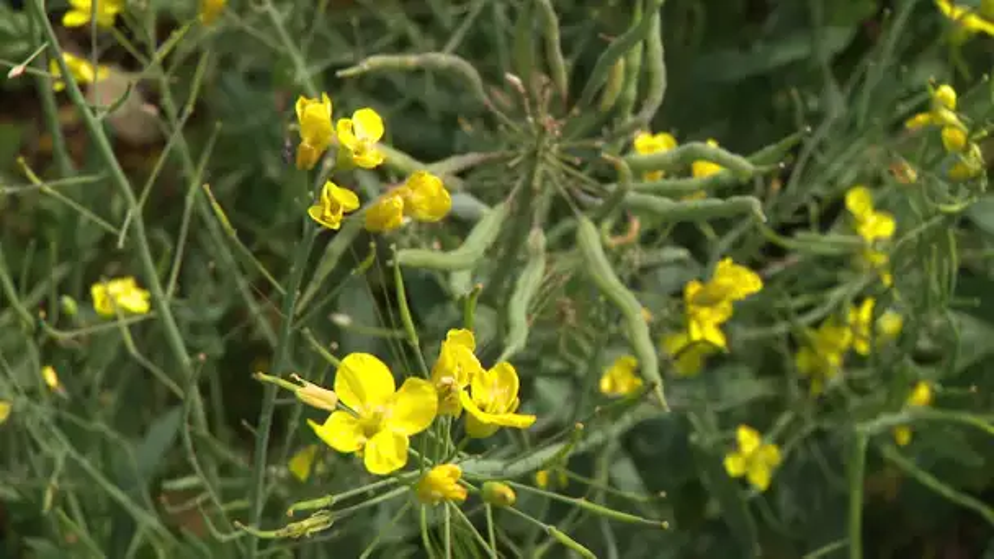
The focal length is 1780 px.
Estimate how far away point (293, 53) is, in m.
0.40
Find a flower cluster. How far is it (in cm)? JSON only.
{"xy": [414, 406], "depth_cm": 28.1}
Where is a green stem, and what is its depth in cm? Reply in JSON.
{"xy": [273, 389], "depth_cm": 30.6}
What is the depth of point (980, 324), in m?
0.43
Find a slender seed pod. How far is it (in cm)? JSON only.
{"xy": [622, 303], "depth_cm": 34.2}
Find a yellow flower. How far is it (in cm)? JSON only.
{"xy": [376, 414], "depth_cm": 28.5}
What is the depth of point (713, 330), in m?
0.38
